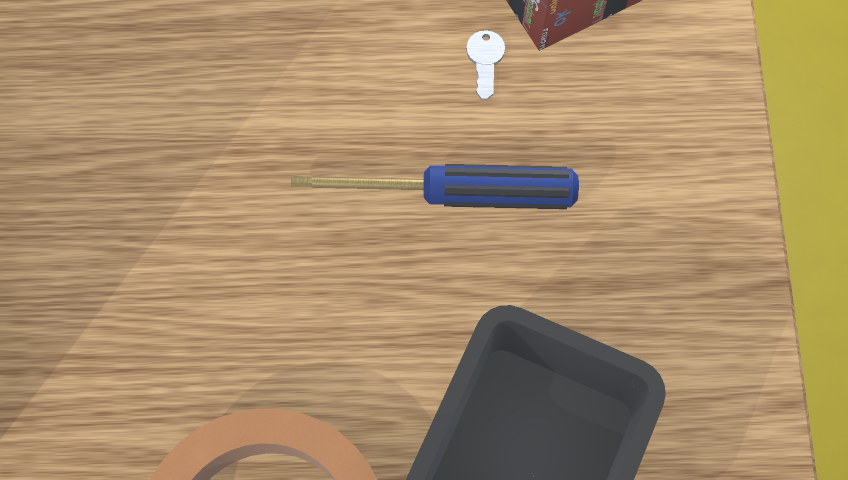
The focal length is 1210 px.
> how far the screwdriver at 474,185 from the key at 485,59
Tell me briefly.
It's about 3.0 inches.
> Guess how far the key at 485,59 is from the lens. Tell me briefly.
The depth is 23.8 inches.
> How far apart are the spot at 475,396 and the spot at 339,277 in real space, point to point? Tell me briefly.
My estimate is 3.4 inches.
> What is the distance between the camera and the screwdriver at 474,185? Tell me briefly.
Looks like 22.2 inches.
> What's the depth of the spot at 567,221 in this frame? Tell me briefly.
Looks like 22.7 inches.
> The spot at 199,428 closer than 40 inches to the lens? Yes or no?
yes
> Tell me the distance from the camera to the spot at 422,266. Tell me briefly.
Estimated at 22.4 inches.
